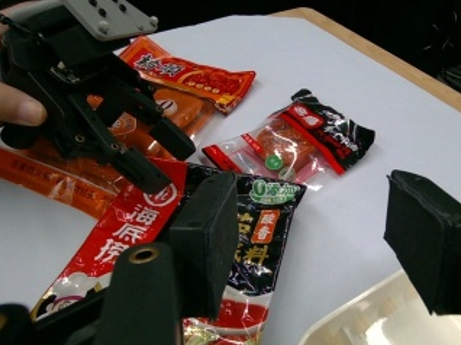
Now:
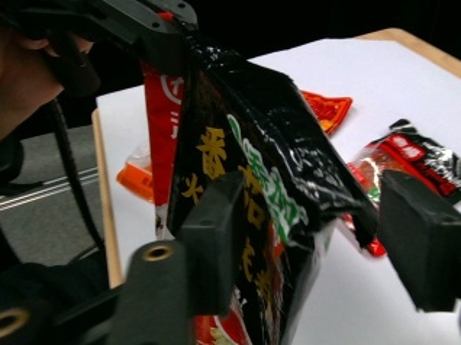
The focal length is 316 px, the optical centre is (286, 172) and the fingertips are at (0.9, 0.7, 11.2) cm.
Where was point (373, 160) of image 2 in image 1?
[273, 129]
